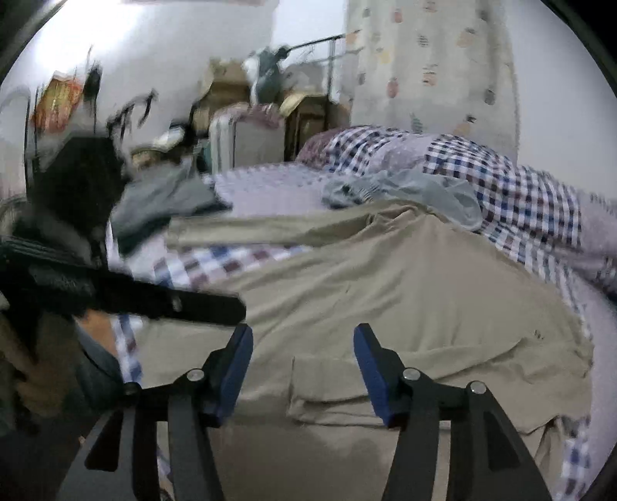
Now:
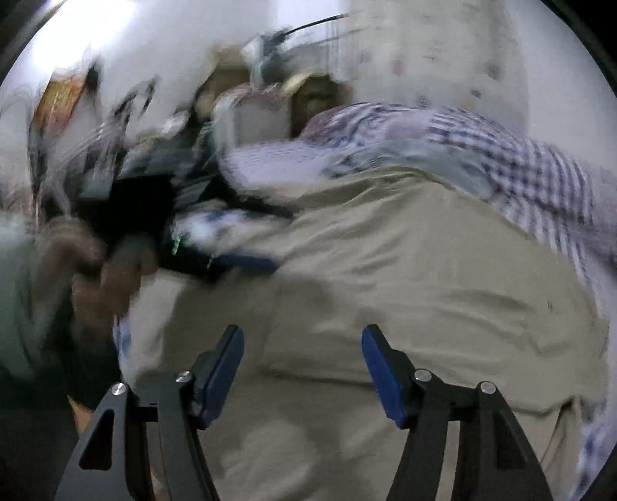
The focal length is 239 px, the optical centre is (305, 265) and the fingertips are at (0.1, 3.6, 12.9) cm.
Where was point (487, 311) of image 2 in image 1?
[477, 343]
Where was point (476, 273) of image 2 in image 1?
[468, 306]
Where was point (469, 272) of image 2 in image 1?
[463, 305]
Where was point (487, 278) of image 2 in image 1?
[479, 310]
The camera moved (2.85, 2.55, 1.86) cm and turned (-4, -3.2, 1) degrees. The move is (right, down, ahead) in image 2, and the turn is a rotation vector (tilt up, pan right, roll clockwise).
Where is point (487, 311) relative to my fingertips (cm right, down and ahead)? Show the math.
Same point in image 1: (477, 343)
Lens distortion: too large to triangulate
Estimated depth ≈ 20.0 cm
Right of the camera ≈ 19.8 cm
Down from the camera ≈ 5.1 cm
From the fingertips = (right, down, depth) - fingertips = (19.8, 5.1, 20.0) - (0.1, 3.6, 12.9) = (19.7, 1.5, 7.1) cm
Is that point where the fingertips would close? no
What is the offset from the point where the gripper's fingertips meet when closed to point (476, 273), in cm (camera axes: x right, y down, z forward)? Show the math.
Same point in image 1: (468, 306)
Lens distortion: too large to triangulate
Estimated depth ≈ 24.9 cm
Right of the camera ≈ 21.9 cm
Down from the camera ≈ 1.1 cm
From the fingertips = (right, down, depth) - fingertips = (21.9, 1.1, 24.9) - (0.1, 3.6, 12.9) = (21.8, -2.5, 12.0) cm
Is that point where the fingertips would close? no
